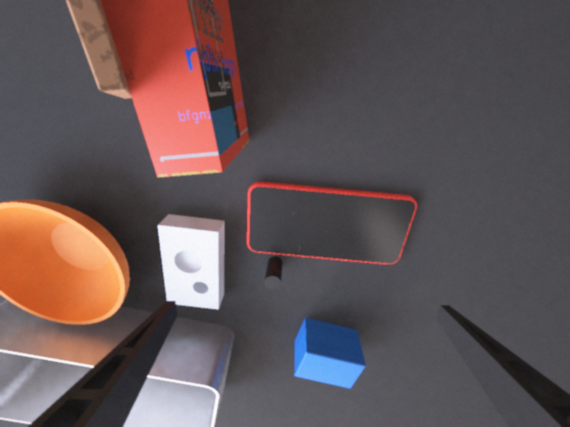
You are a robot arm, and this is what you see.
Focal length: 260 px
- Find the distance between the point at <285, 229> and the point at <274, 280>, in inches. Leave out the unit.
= 1.9
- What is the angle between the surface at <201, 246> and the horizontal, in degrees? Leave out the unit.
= 0
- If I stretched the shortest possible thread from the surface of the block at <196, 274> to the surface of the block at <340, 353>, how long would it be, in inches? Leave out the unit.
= 3.8
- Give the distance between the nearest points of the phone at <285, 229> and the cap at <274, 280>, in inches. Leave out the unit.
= 0.3
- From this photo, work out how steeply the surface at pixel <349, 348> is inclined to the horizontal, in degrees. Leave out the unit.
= 90
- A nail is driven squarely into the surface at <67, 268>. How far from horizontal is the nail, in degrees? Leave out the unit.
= 62
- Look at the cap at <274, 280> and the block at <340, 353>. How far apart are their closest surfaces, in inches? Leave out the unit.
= 3.0
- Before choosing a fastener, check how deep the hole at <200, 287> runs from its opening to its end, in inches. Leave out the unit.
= 0.4
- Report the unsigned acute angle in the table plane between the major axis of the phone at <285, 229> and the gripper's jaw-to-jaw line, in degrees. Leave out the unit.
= 4
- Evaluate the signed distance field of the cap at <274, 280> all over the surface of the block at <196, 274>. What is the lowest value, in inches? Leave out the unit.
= 1.8
